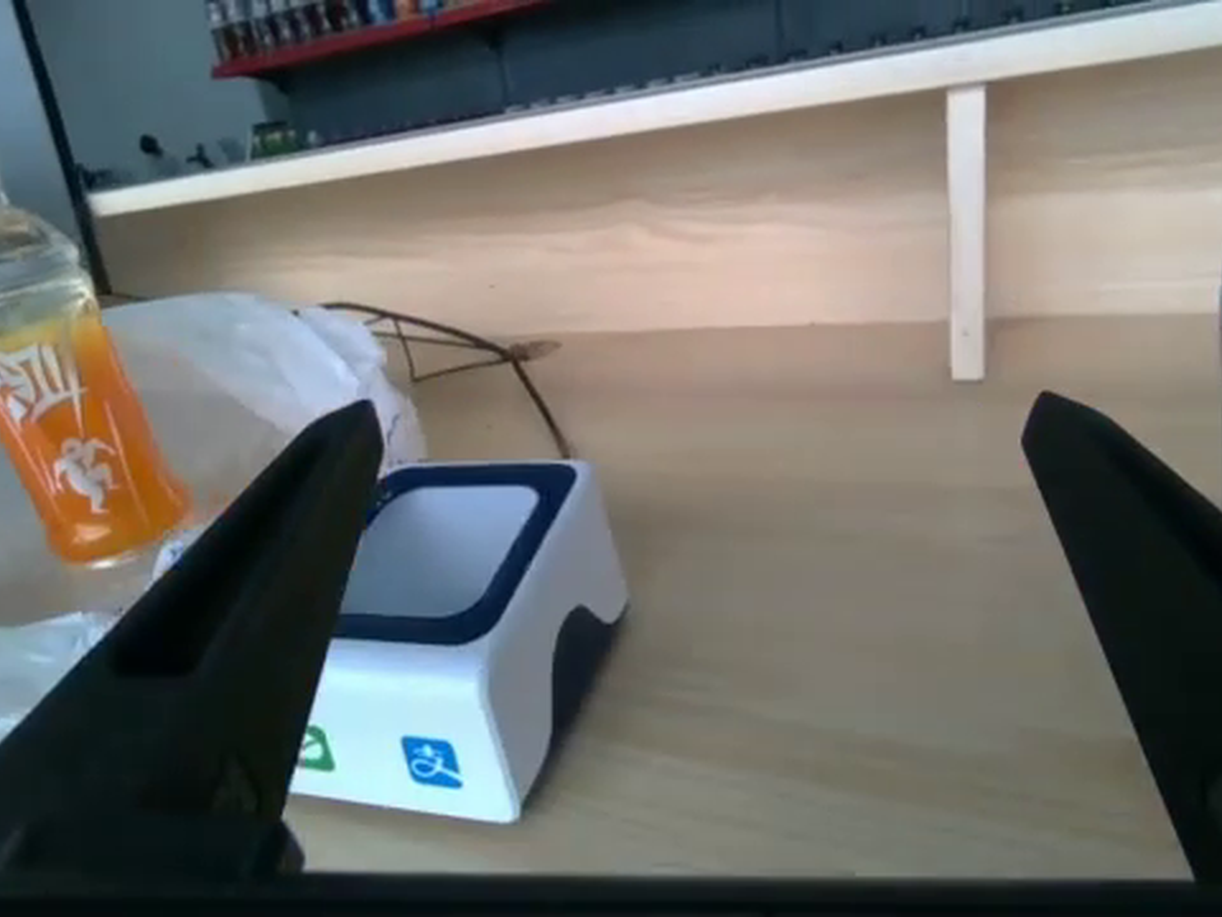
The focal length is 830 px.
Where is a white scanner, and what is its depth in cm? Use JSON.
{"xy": [462, 638], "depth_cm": 24.3}
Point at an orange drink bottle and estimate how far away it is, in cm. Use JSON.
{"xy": [42, 357], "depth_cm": 39.4}
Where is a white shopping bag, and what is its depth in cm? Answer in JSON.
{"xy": [245, 345], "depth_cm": 50.5}
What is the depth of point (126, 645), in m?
0.075
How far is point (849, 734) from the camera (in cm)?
25.8
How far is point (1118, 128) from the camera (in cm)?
43.5
